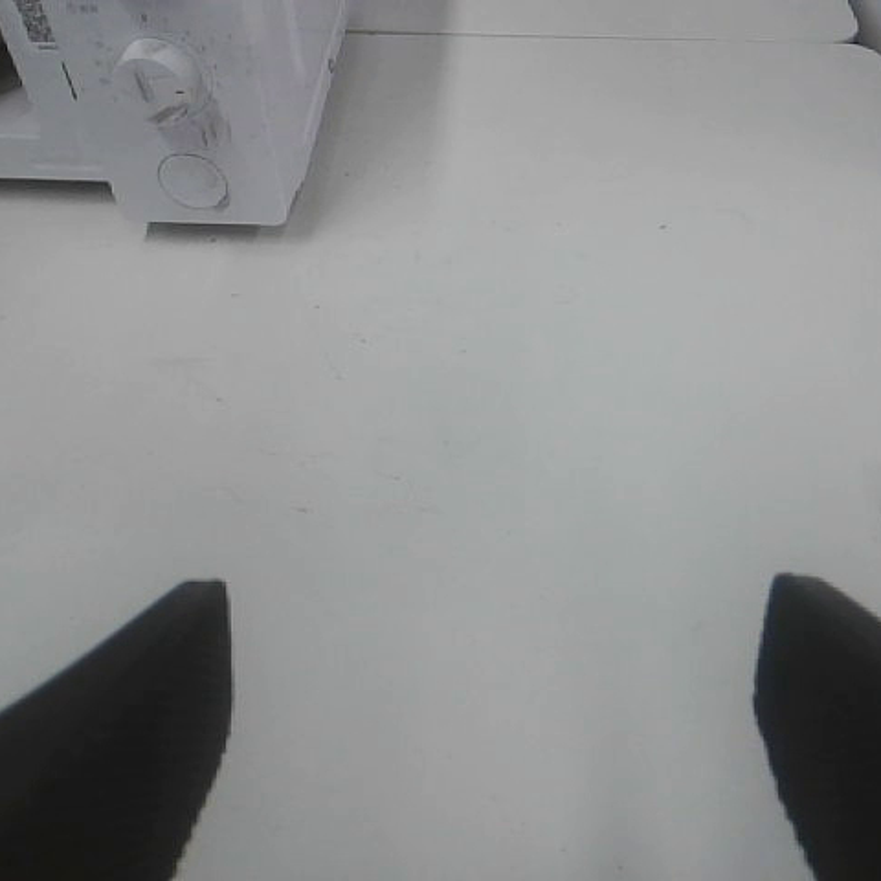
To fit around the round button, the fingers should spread 3.7 centimeters.
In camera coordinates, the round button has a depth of 49.9 centimeters.
